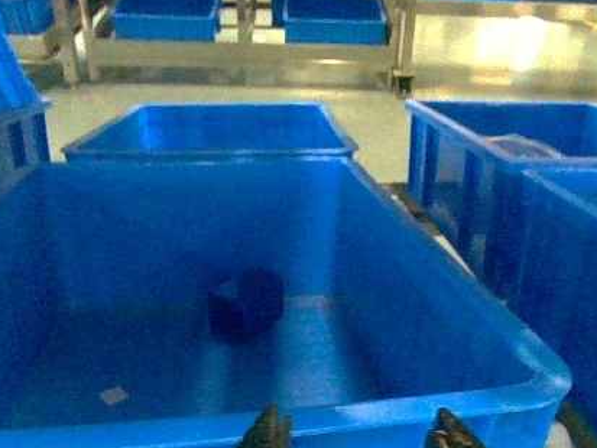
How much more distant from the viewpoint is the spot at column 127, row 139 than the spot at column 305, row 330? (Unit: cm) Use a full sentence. Along the optical axis, the spot at column 127, row 139 lies beyond the spot at column 305, row 330 by 29.3 cm.
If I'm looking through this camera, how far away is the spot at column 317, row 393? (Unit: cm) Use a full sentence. By my estimate, the spot at column 317, row 393 is 48.4 cm from the camera.
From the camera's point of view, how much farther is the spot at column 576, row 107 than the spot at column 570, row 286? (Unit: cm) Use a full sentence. The extra depth of the spot at column 576, row 107 over the spot at column 570, row 286 is 55.4 cm.
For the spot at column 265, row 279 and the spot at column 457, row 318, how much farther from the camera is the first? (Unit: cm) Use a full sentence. The spot at column 265, row 279 is more remote from the camera than the spot at column 457, row 318 by 28.3 cm.
